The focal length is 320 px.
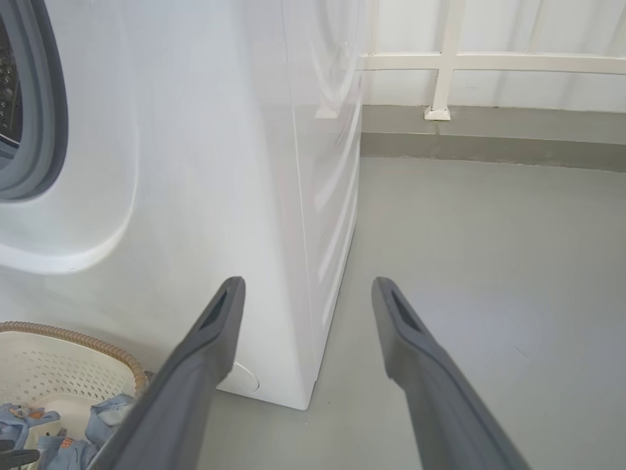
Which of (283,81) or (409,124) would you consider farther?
(409,124)

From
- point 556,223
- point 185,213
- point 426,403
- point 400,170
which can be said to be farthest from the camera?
point 400,170

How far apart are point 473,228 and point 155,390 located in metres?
0.689

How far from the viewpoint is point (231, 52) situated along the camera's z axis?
0.449 feet

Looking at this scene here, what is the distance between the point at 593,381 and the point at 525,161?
1.978 feet

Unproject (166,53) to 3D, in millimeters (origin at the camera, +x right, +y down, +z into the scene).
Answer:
(-67, -83, 143)

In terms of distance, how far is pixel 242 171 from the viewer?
17.4cm

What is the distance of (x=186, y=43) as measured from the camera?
0.452ft

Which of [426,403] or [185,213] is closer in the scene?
[426,403]

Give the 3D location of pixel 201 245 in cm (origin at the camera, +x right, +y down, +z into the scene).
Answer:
(-7.8, 0.7, 22.3)

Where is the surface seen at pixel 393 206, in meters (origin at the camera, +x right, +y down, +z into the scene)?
(0.179, -0.063, 0.730)

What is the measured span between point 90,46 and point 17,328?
378 millimetres

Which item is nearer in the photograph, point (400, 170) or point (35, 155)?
point (35, 155)

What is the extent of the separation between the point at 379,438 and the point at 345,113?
1.235 feet

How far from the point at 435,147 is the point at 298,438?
76.9 centimetres

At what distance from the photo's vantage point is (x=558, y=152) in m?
0.809

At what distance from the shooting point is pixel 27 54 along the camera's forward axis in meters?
0.174

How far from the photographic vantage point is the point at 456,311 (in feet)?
1.643

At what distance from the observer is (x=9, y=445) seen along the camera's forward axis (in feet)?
0.973

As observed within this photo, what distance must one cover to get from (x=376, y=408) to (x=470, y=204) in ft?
1.656

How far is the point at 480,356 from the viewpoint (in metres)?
0.442

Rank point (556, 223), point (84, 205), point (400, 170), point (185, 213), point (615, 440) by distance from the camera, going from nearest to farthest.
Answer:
point (185, 213)
point (84, 205)
point (615, 440)
point (556, 223)
point (400, 170)

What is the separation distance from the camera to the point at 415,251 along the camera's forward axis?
611mm
